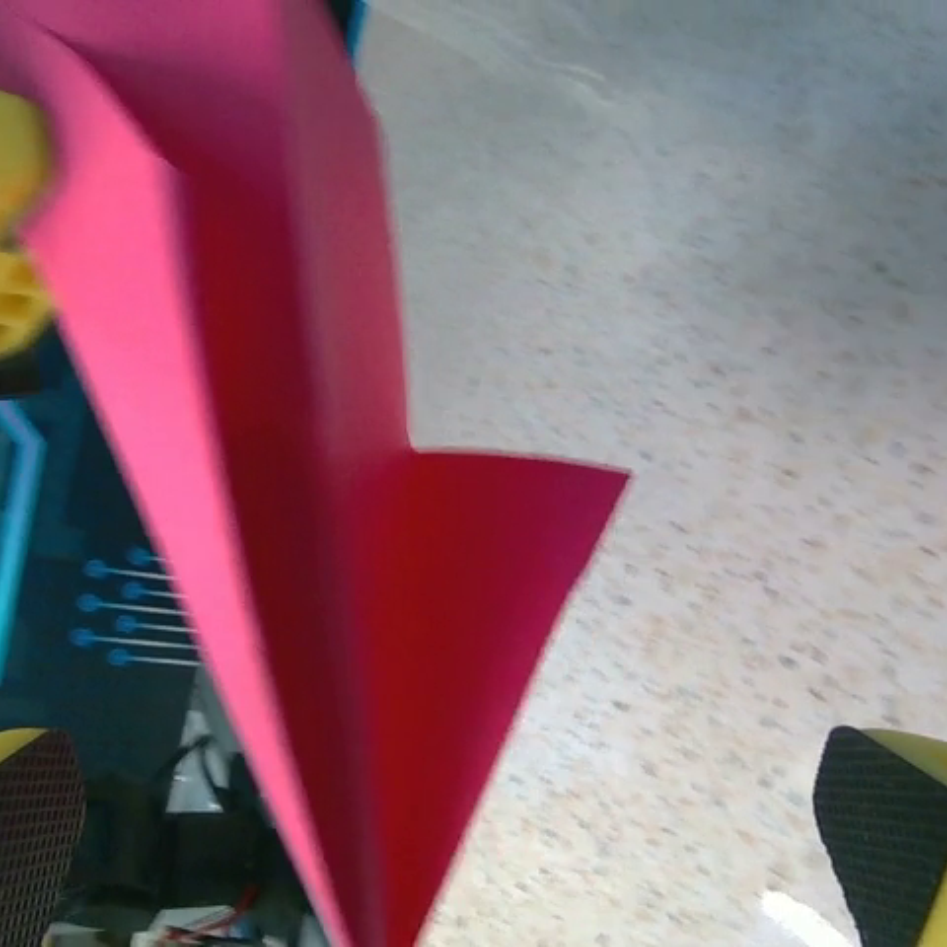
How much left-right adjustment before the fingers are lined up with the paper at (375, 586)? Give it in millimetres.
11 to the left
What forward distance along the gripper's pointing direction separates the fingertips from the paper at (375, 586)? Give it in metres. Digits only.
0.033
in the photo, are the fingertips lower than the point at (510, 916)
no
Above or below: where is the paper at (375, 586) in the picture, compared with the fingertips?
above
